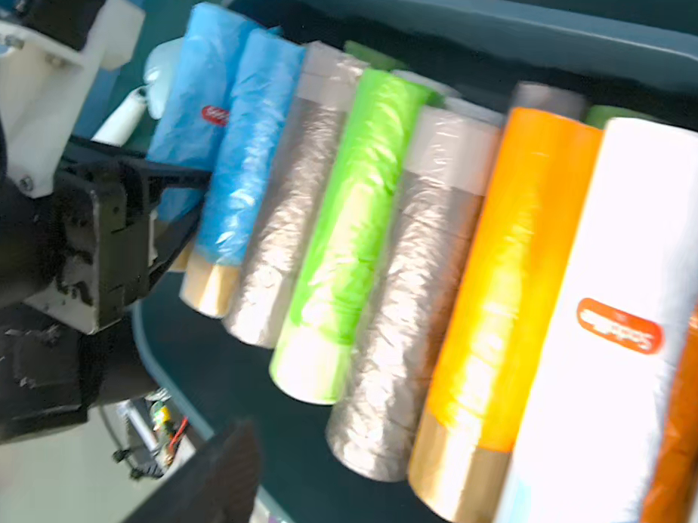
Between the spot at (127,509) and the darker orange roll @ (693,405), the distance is 0.48 metres.
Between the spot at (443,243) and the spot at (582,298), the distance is 0.06 metres.
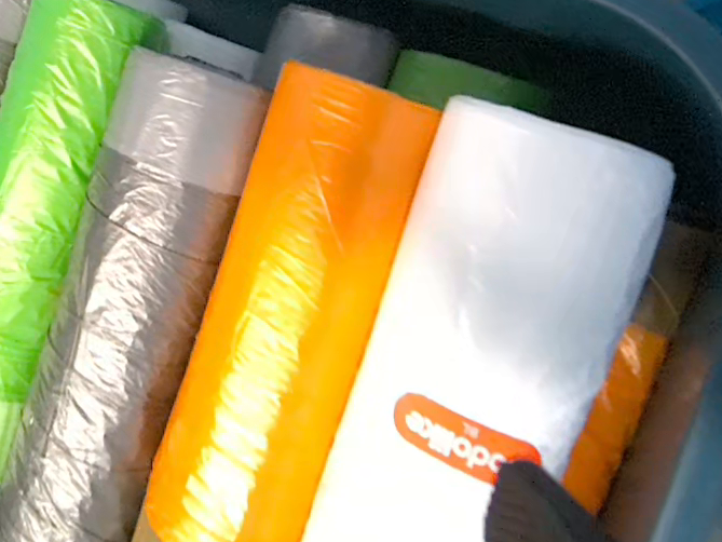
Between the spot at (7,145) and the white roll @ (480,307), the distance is 0.14 metres.
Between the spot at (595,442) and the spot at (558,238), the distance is 0.06 metres.
